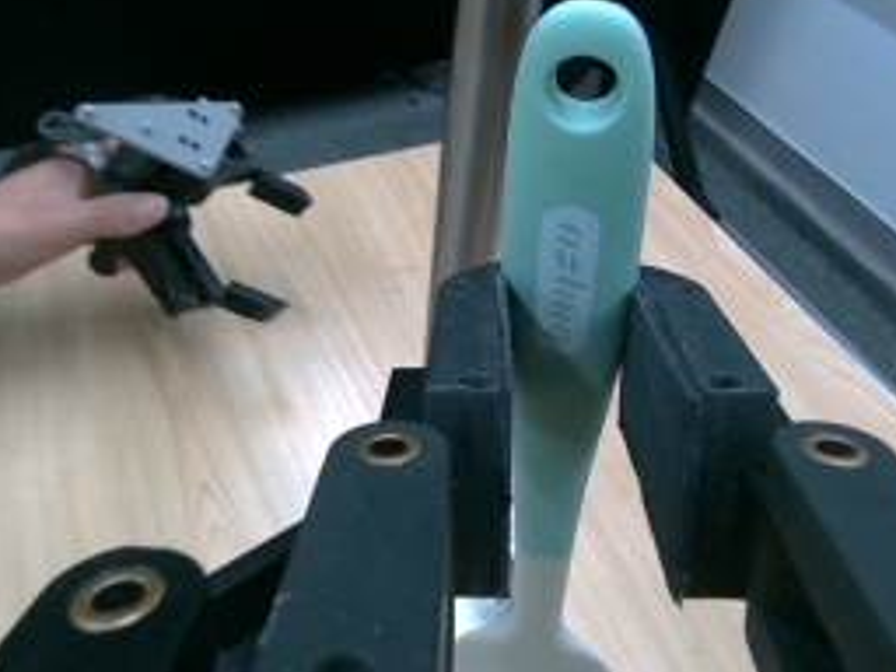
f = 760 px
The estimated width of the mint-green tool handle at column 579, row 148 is 1.6 cm.
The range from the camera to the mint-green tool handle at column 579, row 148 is 8.9 cm.
